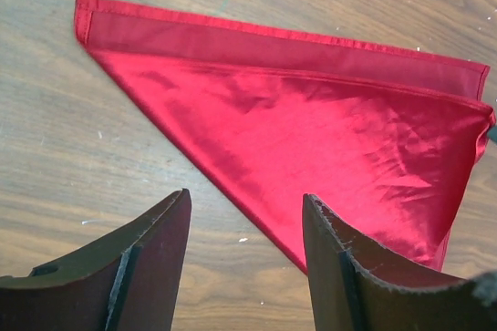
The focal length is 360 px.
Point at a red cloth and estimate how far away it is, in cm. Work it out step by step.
Pixel: (282, 114)
Edge pixels: (258, 226), (290, 31)
Apparent size = √((290 − 258)² + (226 − 31)²) = 198 px
True size ≈ 19.7 cm
Depth = focal length × true size ÷ apparent size = 360 × 19.7 ÷ 198 = 35.8 cm
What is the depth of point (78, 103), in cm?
27.4
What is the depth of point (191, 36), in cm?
29.4
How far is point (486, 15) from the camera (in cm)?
42.4
